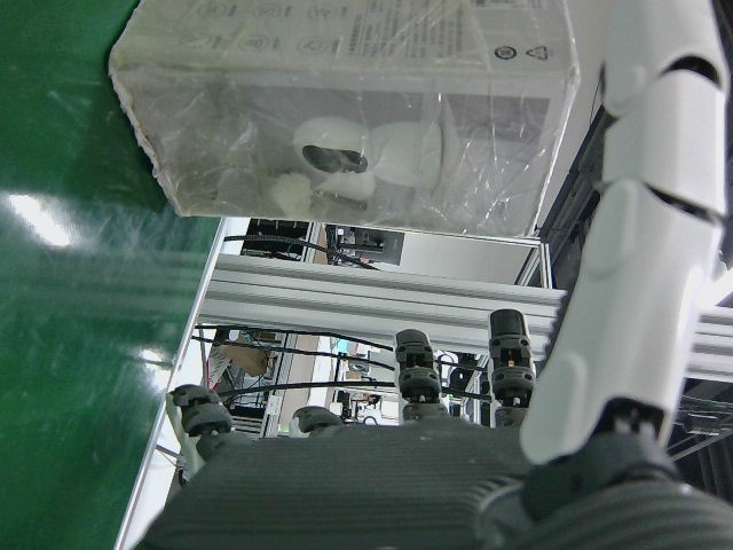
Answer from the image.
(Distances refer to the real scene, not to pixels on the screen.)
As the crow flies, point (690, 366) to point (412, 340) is 0.330m.
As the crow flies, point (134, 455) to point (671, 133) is 0.252m.
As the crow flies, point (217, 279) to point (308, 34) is 0.340m.
